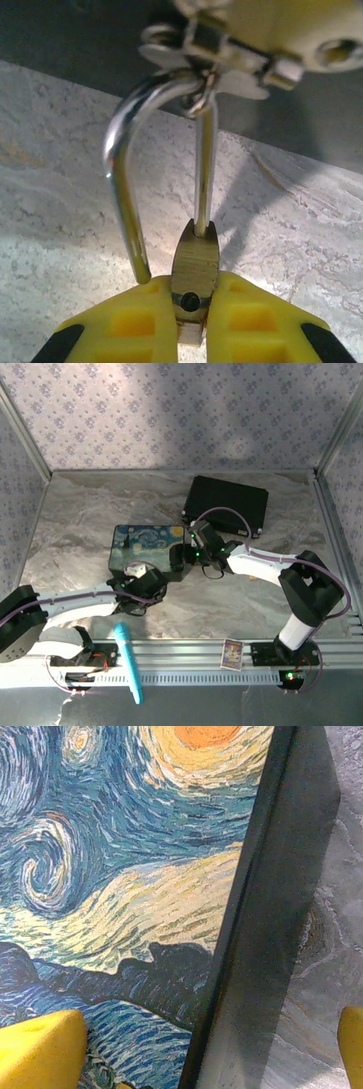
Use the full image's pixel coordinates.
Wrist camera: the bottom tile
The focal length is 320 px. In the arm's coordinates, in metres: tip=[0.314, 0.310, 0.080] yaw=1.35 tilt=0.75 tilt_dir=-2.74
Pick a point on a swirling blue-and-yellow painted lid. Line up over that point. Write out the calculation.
Swirling blue-and-yellow painted lid: pixel (95, 855)
Spot straight below the gripper: (213, 1024)
Error right in the picture ≈ -0.025 m
Error up in the picture ≈ 0.050 m
Picture right, in the arm's axes = (cos(yaw), sin(yaw)) = (cos(1.35), sin(1.35)) = (0.219, 0.976)
Picture up, in the arm's axes = (-sin(yaw), cos(yaw)) = (-0.976, 0.219)
Move = error right × picture right + error up × picture up = -0.025 × (0.219, 0.976) + 0.050 × (-0.976, 0.219) = (-0.054, -0.013) m
New position = tip + move = (0.314, 0.310) + (-0.054, -0.013) = (0.260, 0.297) m
Length of the move = √((-0.054)² + (-0.013)²) = 0.056 m
Lined up already (within 0.02 m)? 0.056 ≥ 0.02, so no
